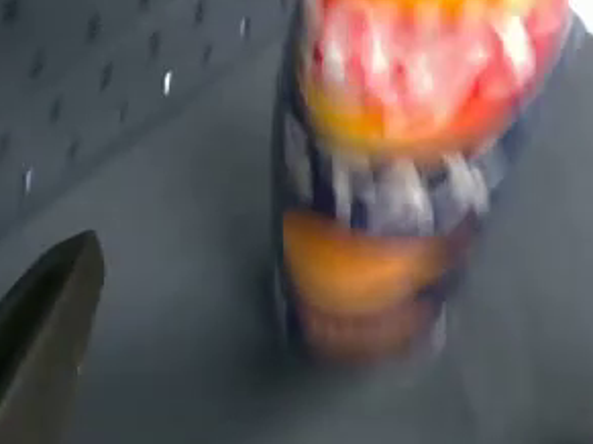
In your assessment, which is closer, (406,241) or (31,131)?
(406,241)

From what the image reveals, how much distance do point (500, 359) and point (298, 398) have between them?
7.9cm

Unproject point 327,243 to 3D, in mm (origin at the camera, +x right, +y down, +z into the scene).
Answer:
(8, 6, 164)

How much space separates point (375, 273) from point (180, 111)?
187mm

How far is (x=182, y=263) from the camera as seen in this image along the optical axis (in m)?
0.283

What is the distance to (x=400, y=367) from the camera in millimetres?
251

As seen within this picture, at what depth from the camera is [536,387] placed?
0.243 meters

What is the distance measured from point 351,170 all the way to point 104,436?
0.160 m

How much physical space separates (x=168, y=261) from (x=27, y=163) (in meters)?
0.073

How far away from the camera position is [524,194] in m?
0.293

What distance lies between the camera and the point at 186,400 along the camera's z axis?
0.818 feet

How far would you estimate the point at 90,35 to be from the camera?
0.278 m

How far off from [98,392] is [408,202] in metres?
0.163

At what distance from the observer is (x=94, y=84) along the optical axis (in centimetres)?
29.2

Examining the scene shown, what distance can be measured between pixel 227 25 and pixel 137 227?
10.5 cm

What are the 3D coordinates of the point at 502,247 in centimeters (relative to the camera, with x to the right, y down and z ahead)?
(8.6, 1.1, 27.7)

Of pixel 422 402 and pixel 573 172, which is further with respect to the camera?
pixel 573 172

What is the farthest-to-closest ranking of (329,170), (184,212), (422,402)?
(184,212) → (422,402) → (329,170)

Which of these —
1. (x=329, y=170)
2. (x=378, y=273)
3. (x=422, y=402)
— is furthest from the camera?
(x=422, y=402)

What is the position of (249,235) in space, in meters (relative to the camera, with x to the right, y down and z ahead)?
(-0.020, 0.007, 0.288)

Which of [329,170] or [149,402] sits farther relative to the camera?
[149,402]

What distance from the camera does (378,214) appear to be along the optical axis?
149 mm

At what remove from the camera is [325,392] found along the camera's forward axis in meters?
0.249
